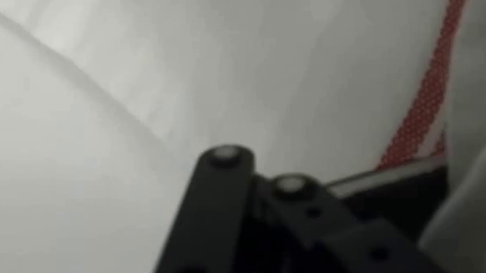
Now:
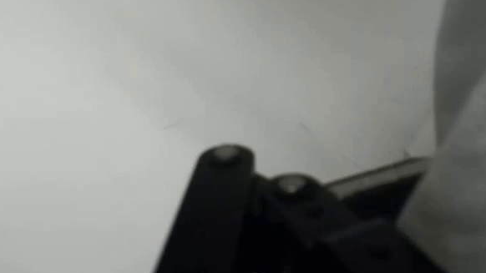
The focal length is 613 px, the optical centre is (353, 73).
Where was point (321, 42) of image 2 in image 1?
out of view
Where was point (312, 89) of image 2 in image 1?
out of view
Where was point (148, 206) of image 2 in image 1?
out of view
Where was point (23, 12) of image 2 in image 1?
out of view
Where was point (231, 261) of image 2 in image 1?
on the gripper
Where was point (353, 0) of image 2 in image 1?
out of view
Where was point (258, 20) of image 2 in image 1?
out of view
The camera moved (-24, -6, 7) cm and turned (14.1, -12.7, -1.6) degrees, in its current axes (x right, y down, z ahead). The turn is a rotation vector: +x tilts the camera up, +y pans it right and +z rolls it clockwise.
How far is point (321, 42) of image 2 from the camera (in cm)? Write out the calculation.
Same point in image 1: out of view, so can't triangulate
Depth by eye: about 32.1 cm
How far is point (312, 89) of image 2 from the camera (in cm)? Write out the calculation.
Same point in image 1: out of view, so can't triangulate
Depth by eye: about 32.5 cm
